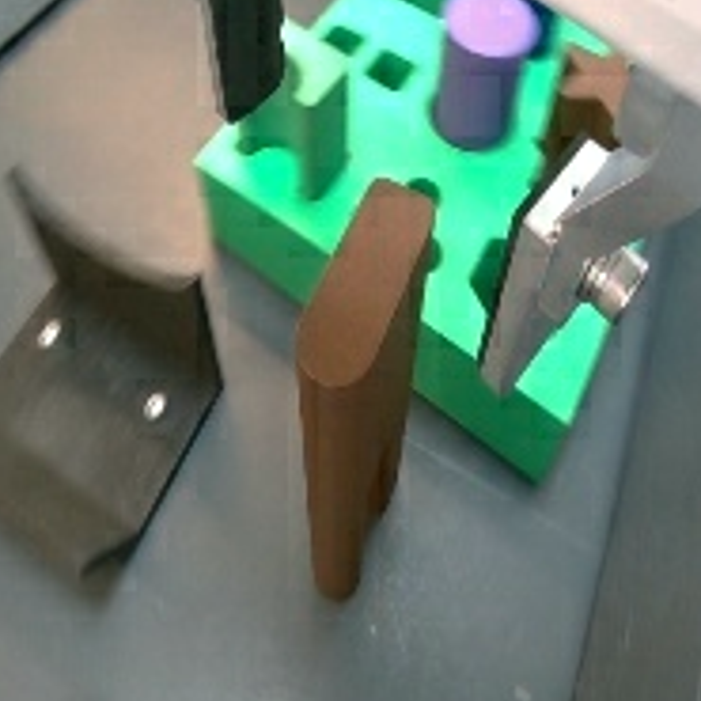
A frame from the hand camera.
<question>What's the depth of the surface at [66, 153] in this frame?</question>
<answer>About 41.1 cm.</answer>
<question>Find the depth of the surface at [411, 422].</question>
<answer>About 32.8 cm.</answer>
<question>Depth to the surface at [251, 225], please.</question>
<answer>About 34.1 cm.</answer>
